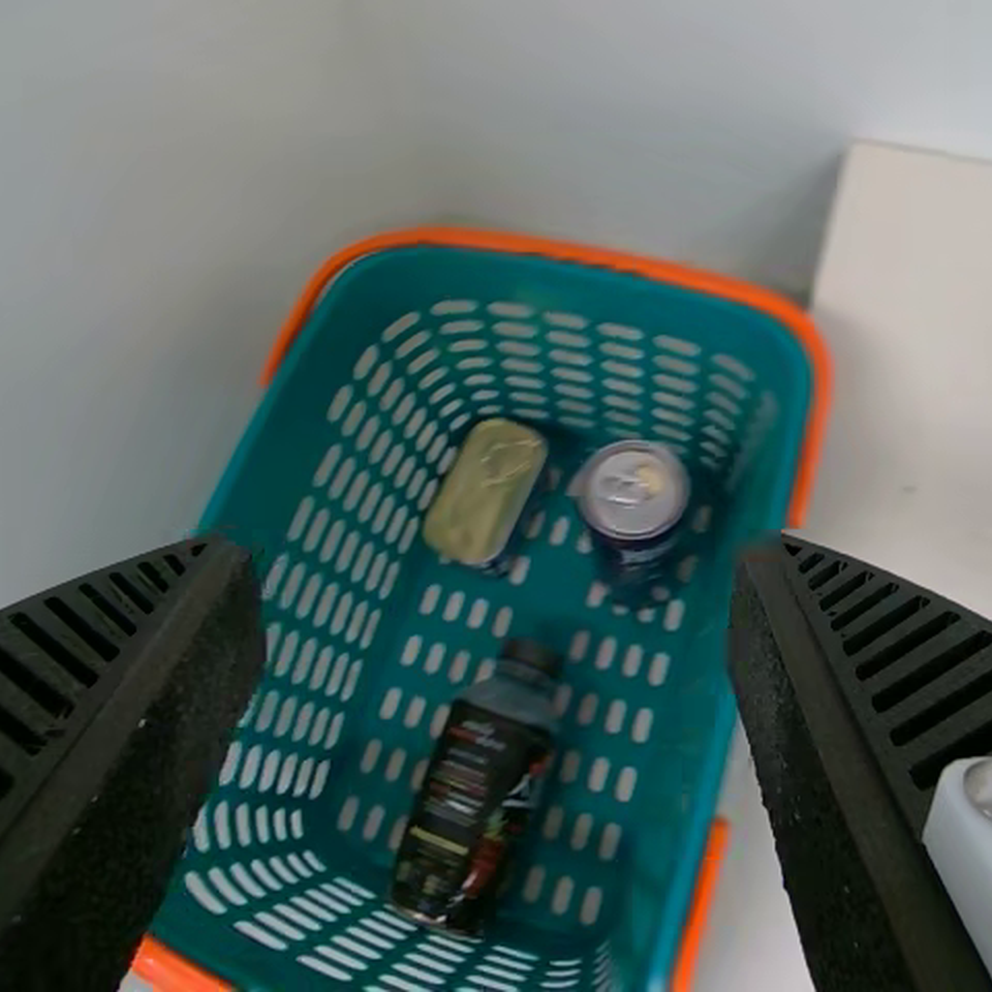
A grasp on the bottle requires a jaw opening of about 60 mm.
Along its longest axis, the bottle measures 160 mm.
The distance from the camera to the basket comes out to 478 mm.
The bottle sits 445 mm from the camera.
